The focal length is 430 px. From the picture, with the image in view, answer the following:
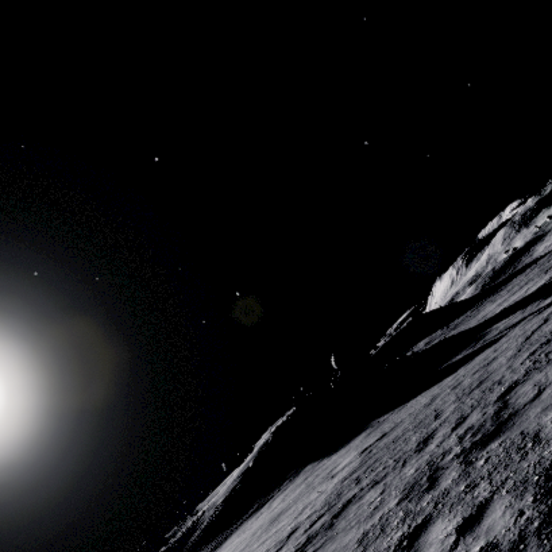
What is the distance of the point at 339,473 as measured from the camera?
12792mm

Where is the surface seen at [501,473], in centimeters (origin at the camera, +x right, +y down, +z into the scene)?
(292, 256, 520)

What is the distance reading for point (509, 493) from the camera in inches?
182

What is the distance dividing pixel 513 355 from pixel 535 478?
22.8 ft

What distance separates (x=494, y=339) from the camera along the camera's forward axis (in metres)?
15.1

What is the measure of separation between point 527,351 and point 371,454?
5.12m

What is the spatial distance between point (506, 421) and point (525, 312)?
11.1 metres

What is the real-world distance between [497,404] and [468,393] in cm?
258

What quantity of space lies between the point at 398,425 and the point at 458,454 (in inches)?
245

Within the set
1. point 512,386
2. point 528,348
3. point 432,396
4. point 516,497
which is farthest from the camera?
point 432,396

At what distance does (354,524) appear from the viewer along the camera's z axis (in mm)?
7569

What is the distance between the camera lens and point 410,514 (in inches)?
241

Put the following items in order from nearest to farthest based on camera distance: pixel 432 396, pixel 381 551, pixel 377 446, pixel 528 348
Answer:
pixel 381 551
pixel 528 348
pixel 377 446
pixel 432 396

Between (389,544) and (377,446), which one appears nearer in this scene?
(389,544)

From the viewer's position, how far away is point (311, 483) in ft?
48.7

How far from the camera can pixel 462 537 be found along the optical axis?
4.51 meters

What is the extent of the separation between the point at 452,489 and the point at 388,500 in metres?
1.93

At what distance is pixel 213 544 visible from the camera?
18838 millimetres

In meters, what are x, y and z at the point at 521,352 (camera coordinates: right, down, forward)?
(6.24, 1.97, 10.23)

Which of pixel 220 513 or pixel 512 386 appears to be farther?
pixel 220 513

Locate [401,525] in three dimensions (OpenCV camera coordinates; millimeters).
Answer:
(1851, 3653, 6011)

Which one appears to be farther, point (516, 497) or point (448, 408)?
point (448, 408)

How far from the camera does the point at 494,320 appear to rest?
20.6 meters
